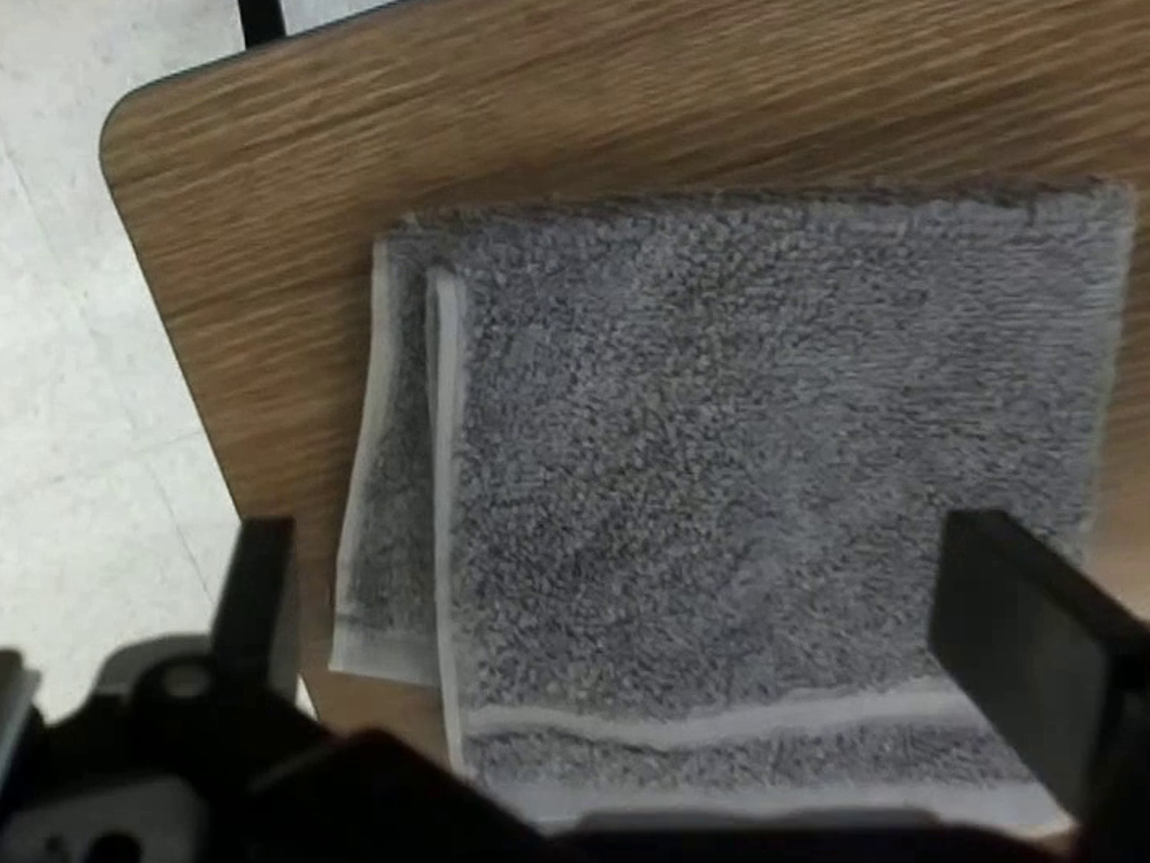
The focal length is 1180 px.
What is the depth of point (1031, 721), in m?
0.14
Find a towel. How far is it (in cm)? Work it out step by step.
Location: (750, 378)
Endpoints: (432, 514), (1088, 504)
Span in pixels = sqrt((1088 - 432)^2 + (514 - 504)^2) = 656 px
Real span: about 14.9 cm
Distance = focal length * real span / span in pixels = 1180 * 14.9 / 656 = 26.8 cm
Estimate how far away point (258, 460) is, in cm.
32.2
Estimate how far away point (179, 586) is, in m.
1.14
